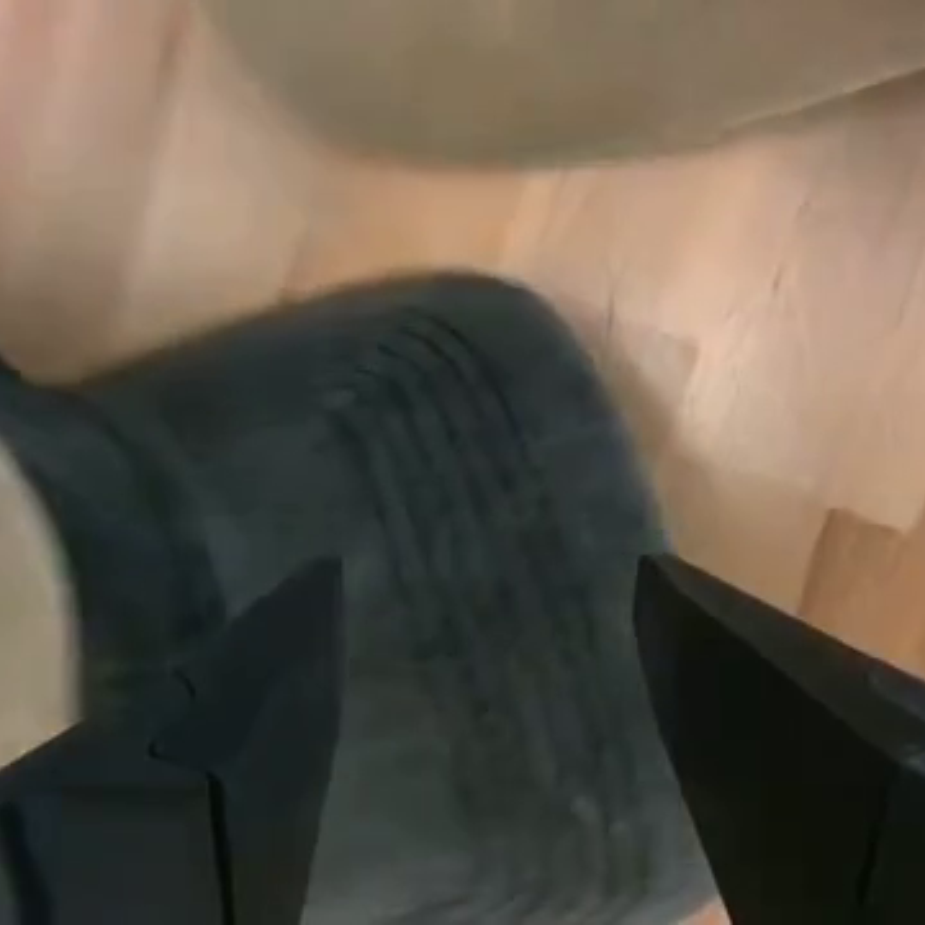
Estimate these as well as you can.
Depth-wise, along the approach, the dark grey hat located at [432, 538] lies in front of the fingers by 4.2 cm.
